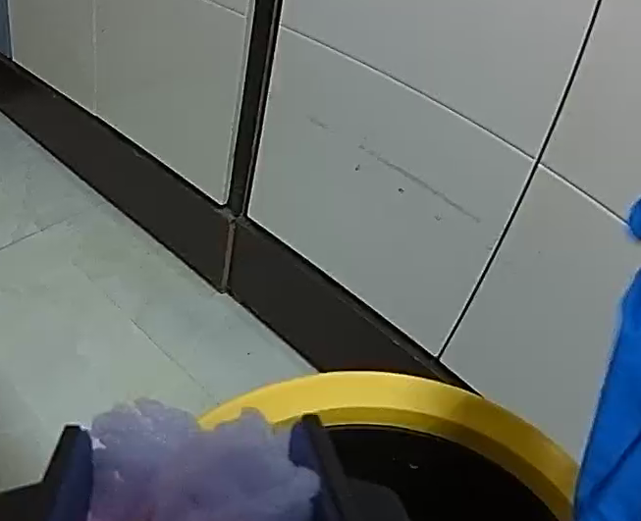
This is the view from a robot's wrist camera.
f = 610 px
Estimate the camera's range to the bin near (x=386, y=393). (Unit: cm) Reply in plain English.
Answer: The z-distance from the camera to the bin near (x=386, y=393) is 30.1 cm.
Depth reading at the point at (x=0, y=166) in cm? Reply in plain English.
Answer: The range from the camera to the point at (x=0, y=166) is 122.4 cm.
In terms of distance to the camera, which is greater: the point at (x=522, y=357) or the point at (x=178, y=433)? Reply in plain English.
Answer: Looking at the point at (x=522, y=357) and the point at (x=178, y=433), the one further back is the point at (x=522, y=357).
